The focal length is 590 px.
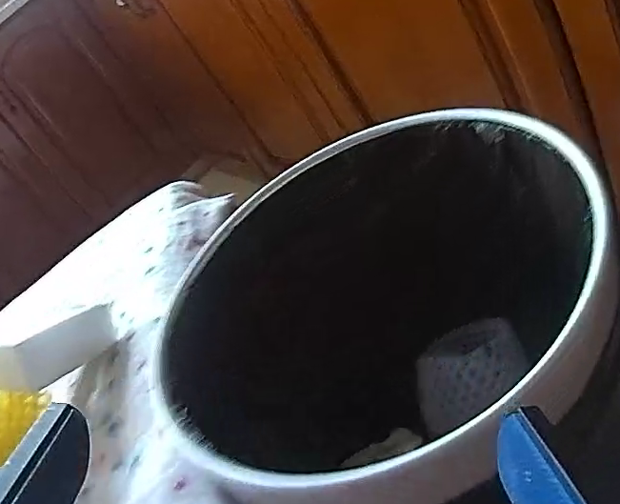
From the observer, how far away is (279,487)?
165 mm

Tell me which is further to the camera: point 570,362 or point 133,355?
point 133,355

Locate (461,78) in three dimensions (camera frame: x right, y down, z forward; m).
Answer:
(0.163, -0.185, 0.595)

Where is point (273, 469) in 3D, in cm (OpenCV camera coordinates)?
(-1.5, 9.3, 23.9)

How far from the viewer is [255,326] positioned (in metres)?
0.299

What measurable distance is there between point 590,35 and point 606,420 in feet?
1.223

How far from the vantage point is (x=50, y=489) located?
92 millimetres

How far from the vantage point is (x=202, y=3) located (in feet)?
2.963

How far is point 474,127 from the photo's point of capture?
26.3 cm

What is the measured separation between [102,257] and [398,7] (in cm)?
39.2

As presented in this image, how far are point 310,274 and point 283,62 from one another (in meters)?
0.629

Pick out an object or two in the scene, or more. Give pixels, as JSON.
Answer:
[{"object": "pale mesh wad", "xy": [471, 363]}]

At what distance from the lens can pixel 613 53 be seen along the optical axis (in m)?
0.421

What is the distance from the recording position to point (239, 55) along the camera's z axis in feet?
3.152

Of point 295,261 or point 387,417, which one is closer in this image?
point 295,261

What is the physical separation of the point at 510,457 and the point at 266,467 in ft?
0.495

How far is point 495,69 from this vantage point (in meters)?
0.546

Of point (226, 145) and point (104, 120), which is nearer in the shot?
point (226, 145)
